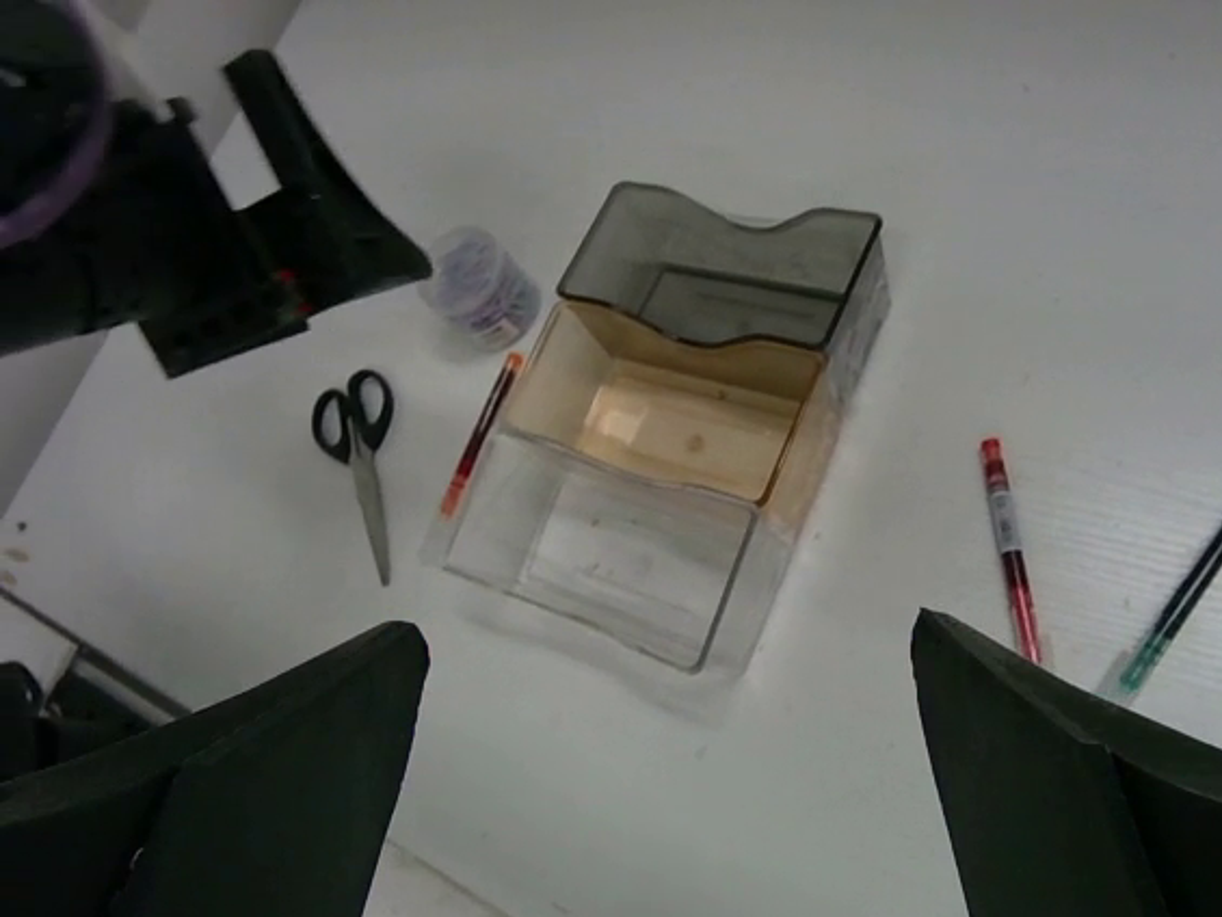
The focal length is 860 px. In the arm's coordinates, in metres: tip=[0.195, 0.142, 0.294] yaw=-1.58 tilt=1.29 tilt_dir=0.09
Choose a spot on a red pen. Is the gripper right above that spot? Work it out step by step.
Red pen: pixel (991, 463)
Spot straight below the gripper: (901, 786)
Gap right in the picture: about 0.061 m
Gap up in the picture: about 0.146 m
Picture right, in the arm's axes = (cos(yaw), sin(yaw)) = (cos(-1.58), sin(-1.58)) = (-0.009, -1.000)
Picture up, in the arm's axes = (-sin(yaw), cos(yaw)) = (1.000, -0.009)
Move = gap right * picture right + gap up * picture up = 0.061 * (-0.009, -1.000) + 0.146 * (1.000, -0.009) = (0.145, -0.062) m
Target = tip + move = (0.195, 0.142) + (0.145, -0.062) = (0.340, 0.080) m
Distance to move = sqrt(0.145^2 + (-0.062)^2) = 0.158 m
Lined up (within 0.02 m)? 0.158 >= 0.02, so no
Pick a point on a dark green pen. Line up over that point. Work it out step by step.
Dark green pen: pixel (1194, 585)
Spot straight below the gripper: (901, 786)
Gap right in the picture: about 0.134 m
Gap up in the picture: about 0.075 m
Picture right, in the arm's axes = (cos(yaw), sin(yaw)) = (cos(-1.58), sin(-1.58)) = (-0.009, -1.000)
Picture up, in the arm's axes = (-sin(yaw), cos(yaw)) = (1.000, -0.009)
Move = gap right * picture right + gap up * picture up = 0.134 * (-0.009, -1.000) + 0.075 * (1.000, -0.009) = (0.074, -0.135) m
Target = tip + move = (0.195, 0.142) + (0.074, -0.135) = (0.269, 0.007) m
Distance to move = sqrt(0.074^2 + (-0.135)^2) = 0.154 m
Lined up to begin with (within 0.02 m)? 0.154 >= 0.02, so no
